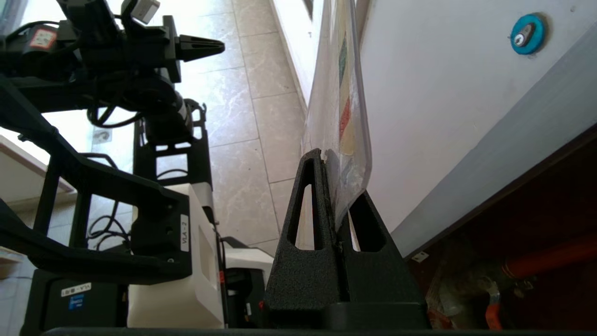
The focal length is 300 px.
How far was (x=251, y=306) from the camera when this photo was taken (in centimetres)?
110.2

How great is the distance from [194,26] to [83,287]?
223.6cm

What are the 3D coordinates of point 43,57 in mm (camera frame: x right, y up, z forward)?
(-365, 161, 423)

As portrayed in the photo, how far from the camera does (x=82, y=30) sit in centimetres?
40.7

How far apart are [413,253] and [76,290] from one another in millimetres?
498

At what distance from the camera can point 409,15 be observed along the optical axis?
0.656 m

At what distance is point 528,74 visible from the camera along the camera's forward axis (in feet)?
1.348

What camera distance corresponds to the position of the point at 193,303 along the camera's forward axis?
1.009ft

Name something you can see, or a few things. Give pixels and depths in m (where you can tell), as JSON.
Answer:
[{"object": "card", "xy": [345, 94]}, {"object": "tiled floor", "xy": [242, 117], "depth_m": 1.872}]

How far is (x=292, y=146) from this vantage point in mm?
1770

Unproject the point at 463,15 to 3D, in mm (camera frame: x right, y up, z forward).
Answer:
(276, 262, 505)

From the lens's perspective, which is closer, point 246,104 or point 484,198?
point 484,198

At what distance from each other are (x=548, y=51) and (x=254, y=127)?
1580 mm

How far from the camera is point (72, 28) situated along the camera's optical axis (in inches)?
16.50

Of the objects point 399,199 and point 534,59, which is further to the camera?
point 399,199

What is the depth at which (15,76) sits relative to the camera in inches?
17.48

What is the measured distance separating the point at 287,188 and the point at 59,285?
3.927 feet

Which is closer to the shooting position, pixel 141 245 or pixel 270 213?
pixel 141 245
